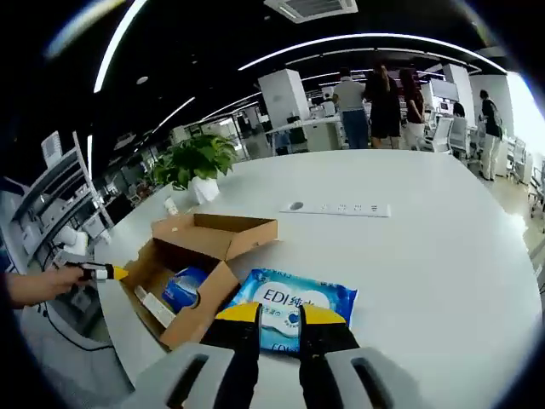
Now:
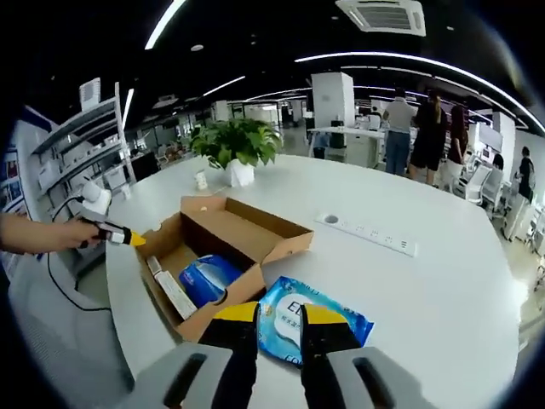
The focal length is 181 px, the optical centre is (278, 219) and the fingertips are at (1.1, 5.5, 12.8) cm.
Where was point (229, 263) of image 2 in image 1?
[202, 270]
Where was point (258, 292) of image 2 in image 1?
[233, 289]
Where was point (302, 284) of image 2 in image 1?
[274, 271]
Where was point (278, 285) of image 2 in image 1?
[251, 279]
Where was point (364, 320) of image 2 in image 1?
[345, 290]
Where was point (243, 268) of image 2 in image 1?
[211, 269]
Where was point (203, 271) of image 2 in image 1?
[180, 284]
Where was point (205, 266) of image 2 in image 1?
[183, 279]
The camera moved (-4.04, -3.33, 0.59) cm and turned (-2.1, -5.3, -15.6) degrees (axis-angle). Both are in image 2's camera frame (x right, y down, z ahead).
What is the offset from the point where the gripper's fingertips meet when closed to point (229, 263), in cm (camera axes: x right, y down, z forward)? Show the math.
Match in image 1: (202, 270)
Lens distortion: small
Corrected for the turn = (202, 270) rotated by (2.1, 5.3, 15.6) degrees = (212, 242)
Disparity in y = 242 - 263 = -21 px
Pixels from centre = 242 - 219 = 23 px
Depth = (focal length * move down - pixels from centre * move ahead) / disparity = (181 * (-3.33) - 23 * 0.59) / (-21) = (-602.73 - 13.57) / (-21) = -616.3 / (-21) = 29.3 cm
Right of the camera ~ -8.3 cm
Down from the camera ~ 7.4 cm
From the fingertips = (right, down, depth) - fingertips = (-8.3, 7.4, 29.3) - (1.1, 5.5, 12.8) = (-9.4, 1.9, 16.5) cm
Would closing now pinch that exact spot? no
